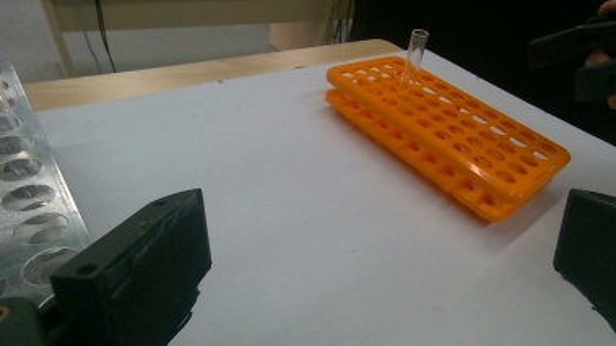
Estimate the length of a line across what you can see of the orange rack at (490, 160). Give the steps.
True span ≈ 24.3 cm
Edges: (328, 69), (536, 191)
Span in pixels = √((536 - 328)² + (191 - 69)²) = 241 px
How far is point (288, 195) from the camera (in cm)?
30.1
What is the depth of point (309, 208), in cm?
29.3
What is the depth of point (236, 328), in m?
0.209
